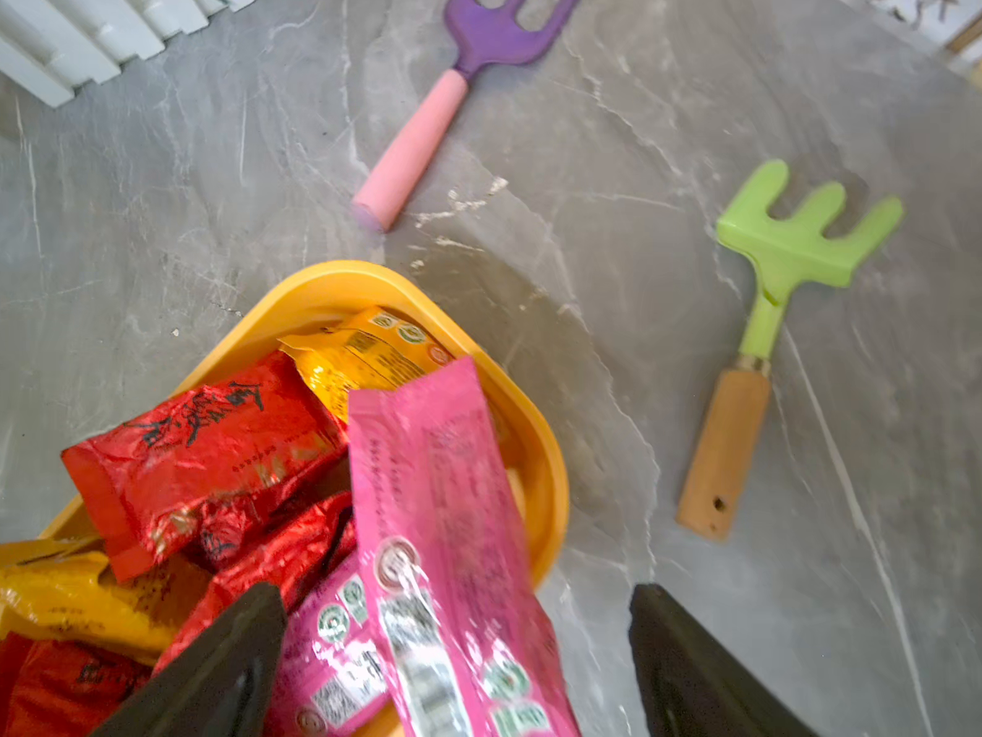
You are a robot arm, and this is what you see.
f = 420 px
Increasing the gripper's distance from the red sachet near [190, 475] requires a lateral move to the right.
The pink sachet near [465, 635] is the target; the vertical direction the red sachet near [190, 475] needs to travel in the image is down.
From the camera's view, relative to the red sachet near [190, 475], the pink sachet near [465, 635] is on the right.
